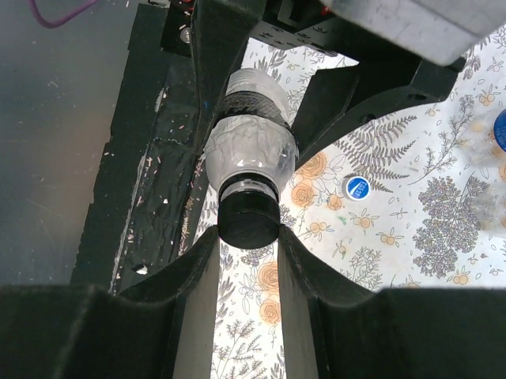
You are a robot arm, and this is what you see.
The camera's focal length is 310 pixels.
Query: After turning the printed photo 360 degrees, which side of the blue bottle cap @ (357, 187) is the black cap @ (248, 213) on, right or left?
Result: left
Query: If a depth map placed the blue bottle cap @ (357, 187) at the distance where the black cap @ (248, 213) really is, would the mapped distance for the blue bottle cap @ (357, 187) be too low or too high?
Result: too low
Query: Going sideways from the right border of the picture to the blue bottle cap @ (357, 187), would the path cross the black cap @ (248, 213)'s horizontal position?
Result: no
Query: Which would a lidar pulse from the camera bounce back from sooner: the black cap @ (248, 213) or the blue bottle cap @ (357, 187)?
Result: the black cap
